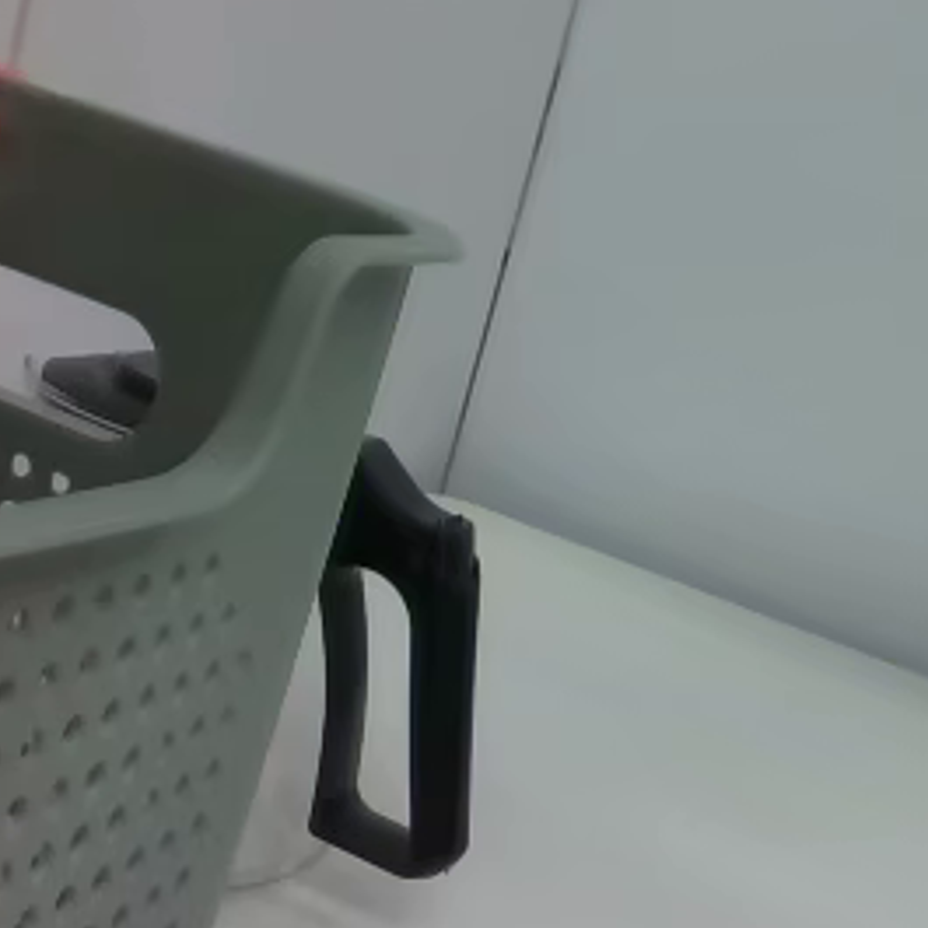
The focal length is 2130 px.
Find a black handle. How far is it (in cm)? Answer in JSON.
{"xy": [397, 537], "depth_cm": 51.0}
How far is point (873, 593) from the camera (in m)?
0.93
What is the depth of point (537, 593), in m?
0.87
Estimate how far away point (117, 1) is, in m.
0.67
